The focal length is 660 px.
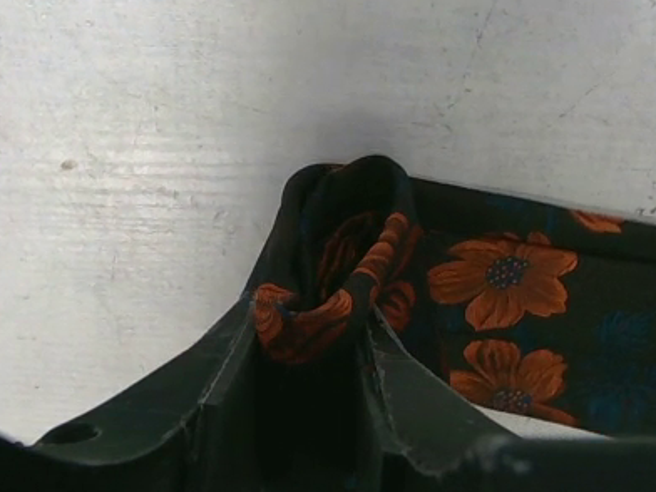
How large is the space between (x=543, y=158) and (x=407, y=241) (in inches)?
2.44

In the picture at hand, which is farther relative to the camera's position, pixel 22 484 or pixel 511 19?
pixel 511 19

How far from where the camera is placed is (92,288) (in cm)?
20.7

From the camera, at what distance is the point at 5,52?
0.583 ft

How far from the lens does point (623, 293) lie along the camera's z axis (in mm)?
205

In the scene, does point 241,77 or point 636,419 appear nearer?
point 241,77

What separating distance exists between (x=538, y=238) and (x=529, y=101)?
1.64 inches

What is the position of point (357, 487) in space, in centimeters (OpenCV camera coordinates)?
(0.6, 5.1, 13.9)

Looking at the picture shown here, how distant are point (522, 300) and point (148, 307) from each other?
4.64 inches

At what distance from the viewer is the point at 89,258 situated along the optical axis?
0.665ft

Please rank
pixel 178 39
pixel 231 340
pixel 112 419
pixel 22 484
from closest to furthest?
pixel 22 484, pixel 112 419, pixel 231 340, pixel 178 39

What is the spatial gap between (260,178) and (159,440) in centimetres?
13.2

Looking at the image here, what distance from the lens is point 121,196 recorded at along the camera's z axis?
195mm

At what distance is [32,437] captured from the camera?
0.228 meters

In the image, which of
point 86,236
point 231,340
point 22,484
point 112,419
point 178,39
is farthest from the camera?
point 86,236

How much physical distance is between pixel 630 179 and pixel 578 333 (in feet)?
0.166

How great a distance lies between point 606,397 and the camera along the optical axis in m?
0.216

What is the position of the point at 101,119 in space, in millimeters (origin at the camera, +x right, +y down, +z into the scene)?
(-64, -36, 186)

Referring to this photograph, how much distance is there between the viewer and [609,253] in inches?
7.97

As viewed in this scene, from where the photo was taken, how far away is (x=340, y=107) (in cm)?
18.7

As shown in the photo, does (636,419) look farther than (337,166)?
Yes

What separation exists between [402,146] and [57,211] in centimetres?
10.4

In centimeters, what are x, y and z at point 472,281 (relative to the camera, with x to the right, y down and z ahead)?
(4.4, 1.1, 20.2)
